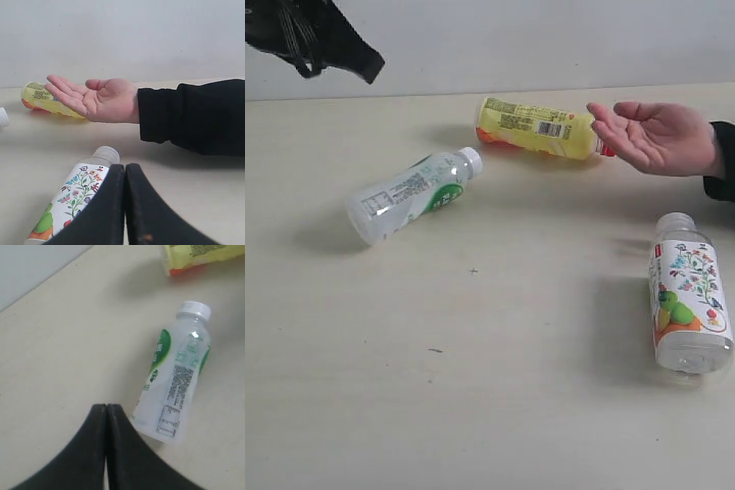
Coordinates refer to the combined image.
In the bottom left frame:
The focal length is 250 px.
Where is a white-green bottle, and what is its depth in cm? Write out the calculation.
Pixel: (176, 379)
Opposite edges: (152, 438), (200, 302)
Apparent size = √((200 - 152)² + (438 - 302)²) = 144 px
Physical size ≈ 17.4 cm
Depth = focal length × physical size / apparent size = 250 × 17.4 / 144 = 30.2 cm
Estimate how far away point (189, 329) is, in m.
0.302
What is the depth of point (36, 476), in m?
0.063
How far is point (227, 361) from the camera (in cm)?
33.2
